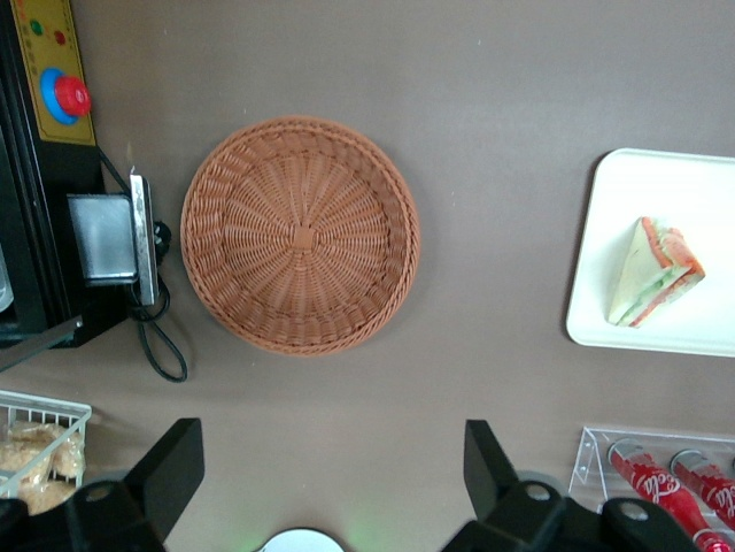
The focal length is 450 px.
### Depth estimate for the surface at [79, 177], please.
Around 52.7 cm.

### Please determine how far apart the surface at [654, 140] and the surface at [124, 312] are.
Around 72.8 cm.

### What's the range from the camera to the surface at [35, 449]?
Around 60.1 cm.

